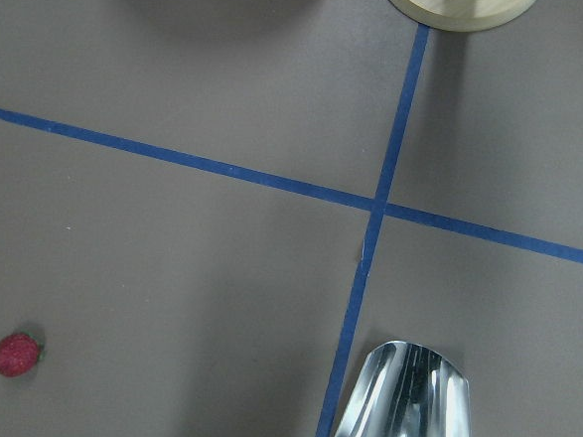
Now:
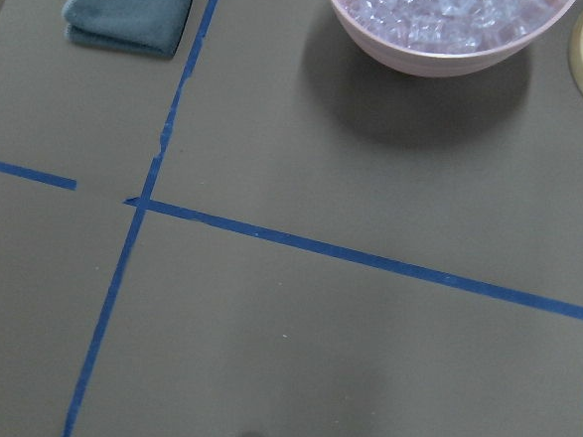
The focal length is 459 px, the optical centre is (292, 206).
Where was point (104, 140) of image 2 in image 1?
out of view
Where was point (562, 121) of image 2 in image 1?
[356, 15]
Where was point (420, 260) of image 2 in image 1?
[206, 152]
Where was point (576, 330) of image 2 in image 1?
[347, 217]
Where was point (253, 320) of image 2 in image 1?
[39, 213]
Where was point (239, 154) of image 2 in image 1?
[39, 49]
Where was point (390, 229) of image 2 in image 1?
[180, 123]
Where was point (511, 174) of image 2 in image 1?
[302, 67]
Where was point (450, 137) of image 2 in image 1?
[247, 31]
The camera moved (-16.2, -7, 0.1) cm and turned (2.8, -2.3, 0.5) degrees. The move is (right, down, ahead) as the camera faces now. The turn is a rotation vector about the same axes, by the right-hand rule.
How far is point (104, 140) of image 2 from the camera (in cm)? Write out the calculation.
In image 1: out of view, so can't triangulate
Estimated depth ~ 44.5 cm
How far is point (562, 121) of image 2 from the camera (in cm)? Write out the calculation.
In image 1: (356, 15)
Lens distortion: small
Without the rotation = (356, 15) rotated by (-2.8, 2.3, -0.5) degrees = (372, 39)
Disparity in x = 372 - 562 = -190 px
Pixels from centre = 372 - 292 = 80 px
Depth = (focal length * move right - pixels from centre * move ahead) / disparity = (459 * (-16.2) - 80 * 0.1) / (-190) = (-7435.8 - 8) / (-190) = -7443.8 / (-190) = 39.2 cm
